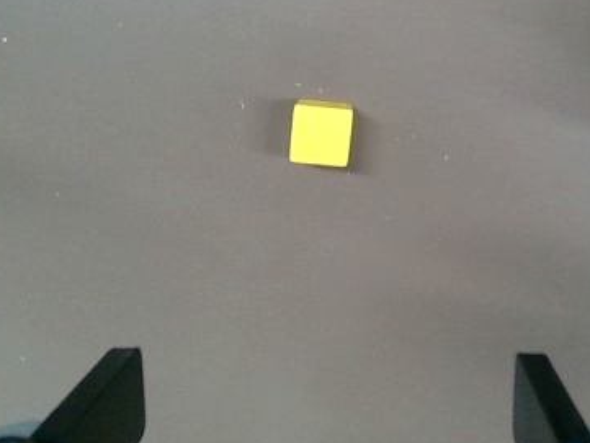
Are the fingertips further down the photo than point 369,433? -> No.
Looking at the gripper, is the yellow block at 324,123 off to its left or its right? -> Going by the photo, left.
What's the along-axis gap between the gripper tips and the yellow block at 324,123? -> Roughly 15.0 inches ahead of the tips.
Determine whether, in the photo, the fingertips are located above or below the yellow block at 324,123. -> In the photo, the fingertips are below the yellow block at 324,123.
